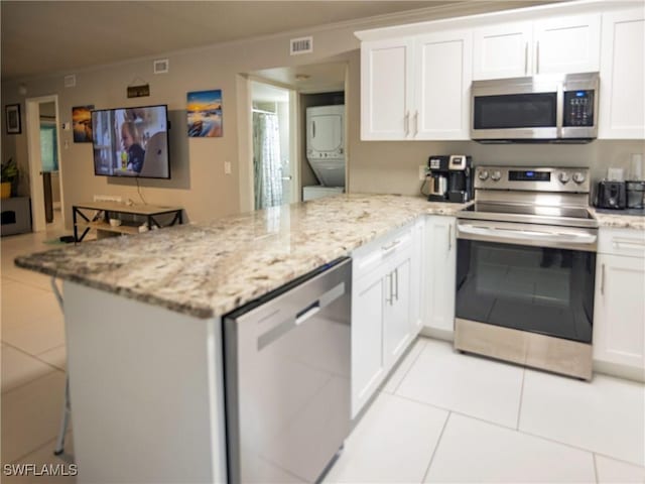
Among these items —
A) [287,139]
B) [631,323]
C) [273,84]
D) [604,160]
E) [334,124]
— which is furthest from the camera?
[287,139]

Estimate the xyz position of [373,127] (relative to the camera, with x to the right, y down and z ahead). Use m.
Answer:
(0.37, -0.84, 3.33)

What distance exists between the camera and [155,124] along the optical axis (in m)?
5.13

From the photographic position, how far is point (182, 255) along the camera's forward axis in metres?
1.57

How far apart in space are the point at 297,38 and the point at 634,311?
3303mm

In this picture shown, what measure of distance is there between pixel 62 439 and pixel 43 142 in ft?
36.4

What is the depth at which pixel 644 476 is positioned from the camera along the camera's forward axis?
6.02 feet

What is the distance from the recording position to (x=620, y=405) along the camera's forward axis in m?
2.34

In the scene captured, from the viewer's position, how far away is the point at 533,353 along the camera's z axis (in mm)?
2666

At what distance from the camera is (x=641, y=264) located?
2.38 meters

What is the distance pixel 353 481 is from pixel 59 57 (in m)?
5.65

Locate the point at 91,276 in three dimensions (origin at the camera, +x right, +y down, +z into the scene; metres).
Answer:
(-0.66, 0.10, 1.30)

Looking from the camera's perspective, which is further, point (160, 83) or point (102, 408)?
point (160, 83)

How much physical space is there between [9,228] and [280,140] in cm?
432

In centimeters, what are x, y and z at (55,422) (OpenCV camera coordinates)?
(-126, 86, 215)

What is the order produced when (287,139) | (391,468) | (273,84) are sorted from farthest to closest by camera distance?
(287,139), (273,84), (391,468)

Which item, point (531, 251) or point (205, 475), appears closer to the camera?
point (205, 475)

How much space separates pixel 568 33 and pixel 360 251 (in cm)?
191

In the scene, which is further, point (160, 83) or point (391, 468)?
point (160, 83)

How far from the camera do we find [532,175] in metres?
3.04

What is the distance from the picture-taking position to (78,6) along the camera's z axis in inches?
139

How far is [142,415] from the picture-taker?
1346mm

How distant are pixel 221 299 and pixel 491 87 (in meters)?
2.41
